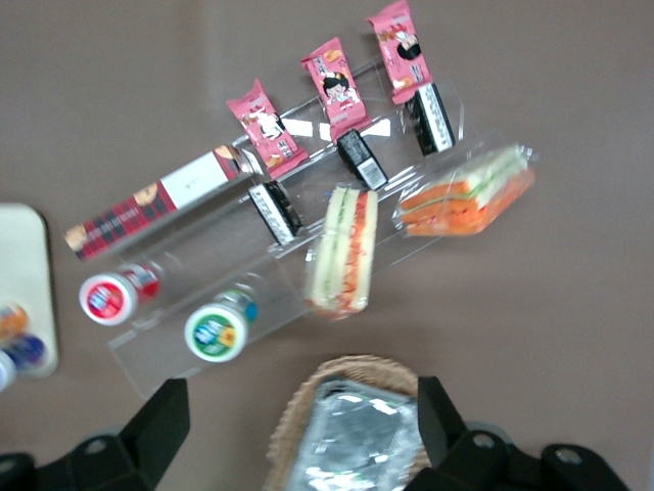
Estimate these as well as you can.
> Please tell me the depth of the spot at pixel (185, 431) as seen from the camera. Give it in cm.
Approximately 13.5cm
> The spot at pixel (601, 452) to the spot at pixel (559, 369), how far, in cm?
Approximately 16.1cm
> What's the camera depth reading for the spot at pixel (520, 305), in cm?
Approximately 60.9cm
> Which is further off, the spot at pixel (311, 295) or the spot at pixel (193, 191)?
The spot at pixel (193, 191)
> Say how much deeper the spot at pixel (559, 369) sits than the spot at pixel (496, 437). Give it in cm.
Approximately 52.4cm
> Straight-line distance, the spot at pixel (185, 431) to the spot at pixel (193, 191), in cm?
Approximately 38.8cm
